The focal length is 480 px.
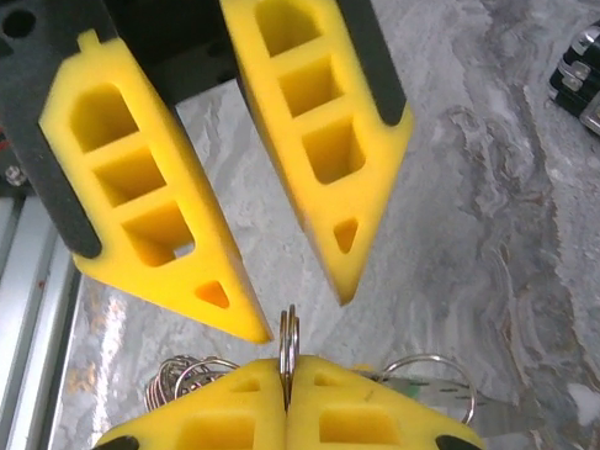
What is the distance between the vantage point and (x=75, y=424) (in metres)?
0.26

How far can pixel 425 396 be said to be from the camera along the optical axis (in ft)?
0.88

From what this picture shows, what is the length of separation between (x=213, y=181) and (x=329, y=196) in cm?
26.2

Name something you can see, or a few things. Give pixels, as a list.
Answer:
- thin silver wire keyring (286, 337)

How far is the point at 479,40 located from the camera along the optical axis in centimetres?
43.0

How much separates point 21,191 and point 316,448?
1.092ft

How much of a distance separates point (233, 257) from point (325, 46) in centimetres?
4.5

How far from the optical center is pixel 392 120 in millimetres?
89

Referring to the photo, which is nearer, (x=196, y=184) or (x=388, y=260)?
(x=196, y=184)

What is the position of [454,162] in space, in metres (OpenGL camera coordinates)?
(0.113, 0.047, -0.357)

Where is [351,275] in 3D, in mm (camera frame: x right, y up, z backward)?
(10, -9, -92)

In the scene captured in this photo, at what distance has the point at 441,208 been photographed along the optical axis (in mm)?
336

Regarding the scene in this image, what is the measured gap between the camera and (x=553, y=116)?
0.39 meters

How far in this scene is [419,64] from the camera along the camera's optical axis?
0.41 m

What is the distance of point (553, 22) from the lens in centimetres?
44.6

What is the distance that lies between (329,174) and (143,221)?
39mm

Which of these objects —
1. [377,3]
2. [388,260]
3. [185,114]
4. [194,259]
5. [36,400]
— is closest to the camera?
[194,259]

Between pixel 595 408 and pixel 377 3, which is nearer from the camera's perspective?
pixel 595 408
